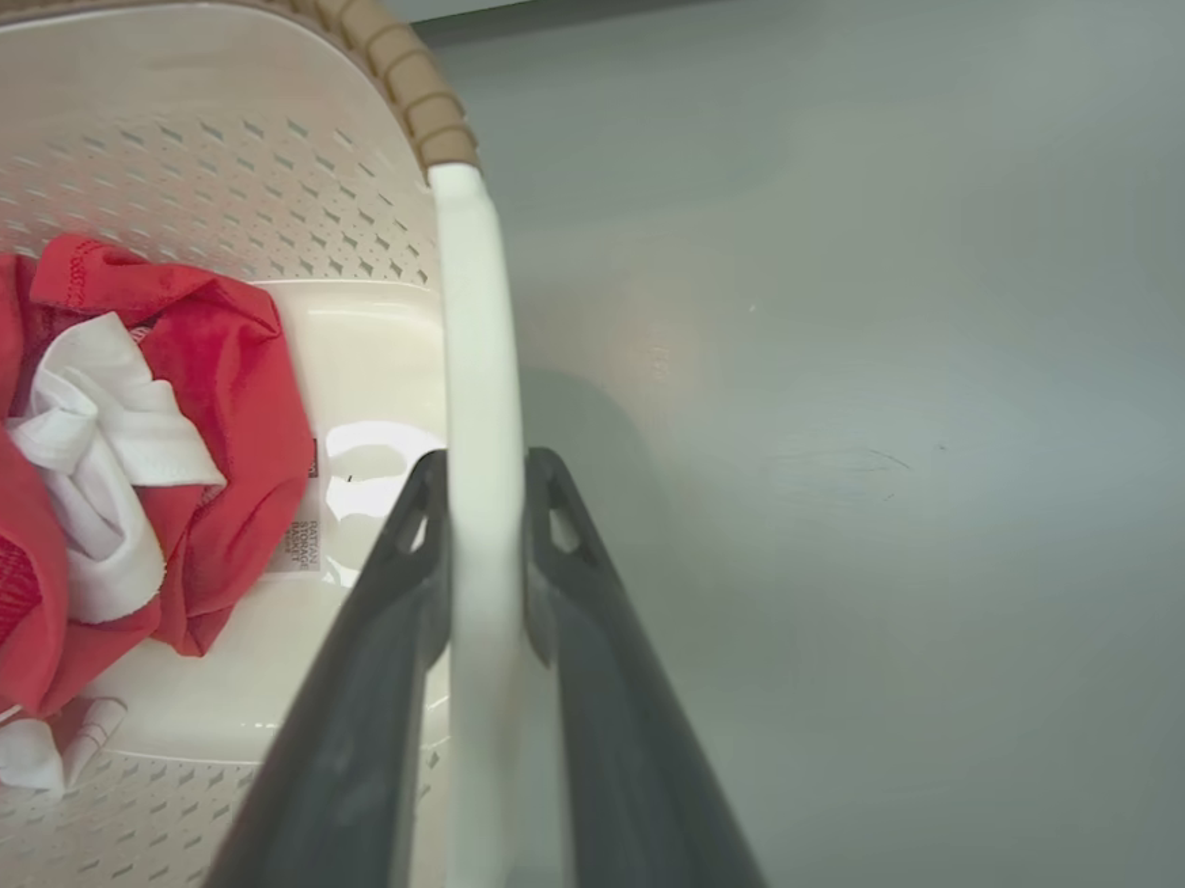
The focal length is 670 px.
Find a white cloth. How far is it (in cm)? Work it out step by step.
Position in the image: (107, 437)
Edges: (75, 325), (159, 585)
Size in the image = sqrt((159 - 75)^2 + (585 - 325)^2) = 273 px
Real size: about 8.4 cm
Distance from the camera = focal length * real size / size in the image = 670 * 8.4 / 273 = 20.6 cm
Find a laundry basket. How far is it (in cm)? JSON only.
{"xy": [162, 91], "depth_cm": 17.3}
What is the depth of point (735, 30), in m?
0.358
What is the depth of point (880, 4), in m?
0.339
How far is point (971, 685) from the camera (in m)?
0.301
